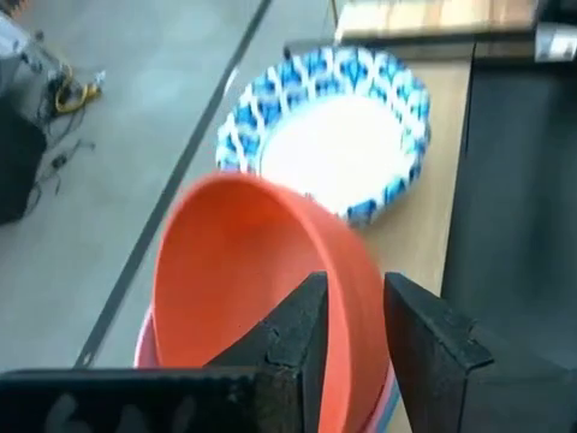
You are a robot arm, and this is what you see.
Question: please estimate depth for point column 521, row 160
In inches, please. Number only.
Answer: 18.2

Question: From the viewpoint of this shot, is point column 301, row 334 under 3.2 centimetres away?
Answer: No.

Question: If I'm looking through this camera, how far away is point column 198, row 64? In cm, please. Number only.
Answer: 227.3

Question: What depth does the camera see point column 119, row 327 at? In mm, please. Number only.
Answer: 1599

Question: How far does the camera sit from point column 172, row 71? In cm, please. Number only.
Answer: 232.1

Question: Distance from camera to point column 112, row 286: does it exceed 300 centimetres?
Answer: No.

